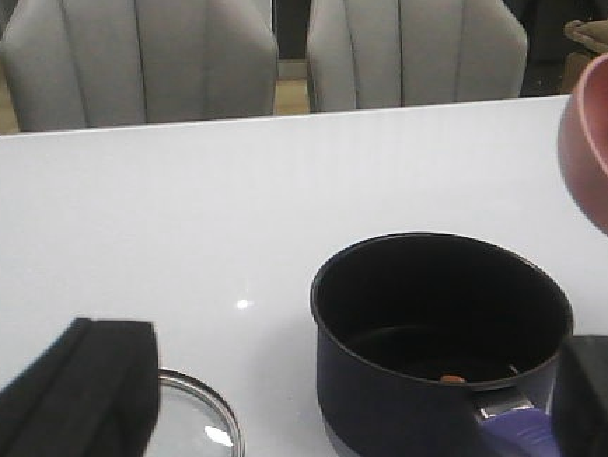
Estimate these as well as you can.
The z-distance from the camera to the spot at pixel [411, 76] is 146.4 centimetres.
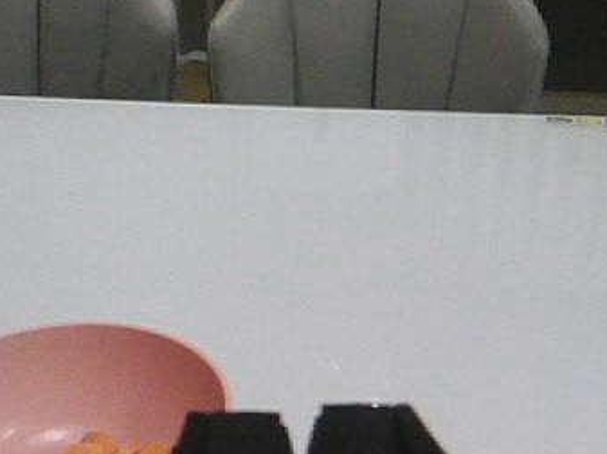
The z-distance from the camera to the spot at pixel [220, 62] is 123.8 centimetres.
